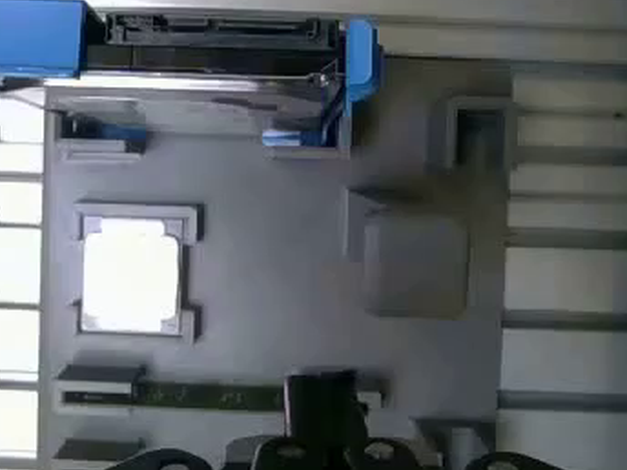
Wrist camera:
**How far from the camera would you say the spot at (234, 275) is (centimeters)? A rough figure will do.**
34 centimeters

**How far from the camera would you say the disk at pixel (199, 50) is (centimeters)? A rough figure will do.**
18 centimeters

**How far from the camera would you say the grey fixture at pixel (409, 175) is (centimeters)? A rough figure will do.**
34 centimeters

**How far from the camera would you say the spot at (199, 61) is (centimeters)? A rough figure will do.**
18 centimeters

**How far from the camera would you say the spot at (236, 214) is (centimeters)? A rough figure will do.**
33 centimeters

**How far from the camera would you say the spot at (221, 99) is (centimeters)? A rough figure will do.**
22 centimeters

